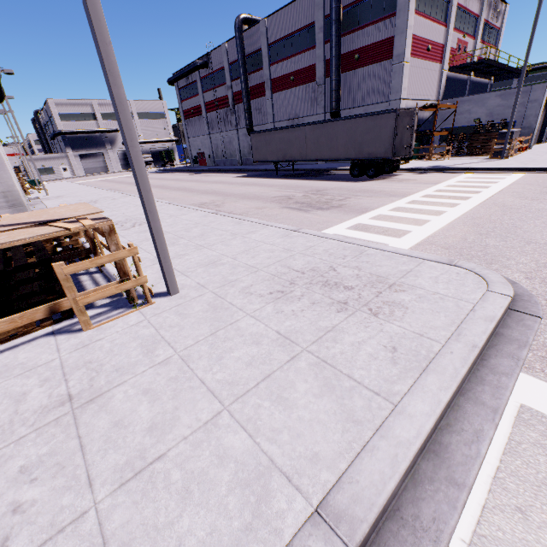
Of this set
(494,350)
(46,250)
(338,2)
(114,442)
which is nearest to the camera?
(114,442)

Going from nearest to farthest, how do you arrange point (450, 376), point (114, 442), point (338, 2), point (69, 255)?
point (114, 442) → point (450, 376) → point (69, 255) → point (338, 2)

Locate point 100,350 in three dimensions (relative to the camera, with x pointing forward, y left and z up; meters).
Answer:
(4.01, 2.54, -1.13)

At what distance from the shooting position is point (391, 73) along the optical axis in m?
22.9

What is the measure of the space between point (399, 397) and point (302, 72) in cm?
3441

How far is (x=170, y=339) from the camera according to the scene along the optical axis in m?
4.10

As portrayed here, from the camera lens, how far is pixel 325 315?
429 centimetres

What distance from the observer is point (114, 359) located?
3.81 m

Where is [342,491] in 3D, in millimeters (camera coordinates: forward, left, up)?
(2121, -534, -1694)

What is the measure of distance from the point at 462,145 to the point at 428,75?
7295mm

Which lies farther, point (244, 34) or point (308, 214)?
point (244, 34)

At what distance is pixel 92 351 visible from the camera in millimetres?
4012

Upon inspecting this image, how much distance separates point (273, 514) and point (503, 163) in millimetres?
23298

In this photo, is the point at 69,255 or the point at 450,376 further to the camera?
the point at 69,255

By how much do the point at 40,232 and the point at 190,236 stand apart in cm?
500

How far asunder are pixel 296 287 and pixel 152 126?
8070 centimetres

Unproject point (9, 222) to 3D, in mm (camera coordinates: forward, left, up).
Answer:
(4875, 4700, 906)

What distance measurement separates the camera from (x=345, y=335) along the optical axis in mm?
3822

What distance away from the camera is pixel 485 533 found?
6.71 feet

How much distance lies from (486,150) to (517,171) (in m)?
10.5

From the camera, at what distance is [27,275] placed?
4.44 m

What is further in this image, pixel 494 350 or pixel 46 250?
pixel 46 250

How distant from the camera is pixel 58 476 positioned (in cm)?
245
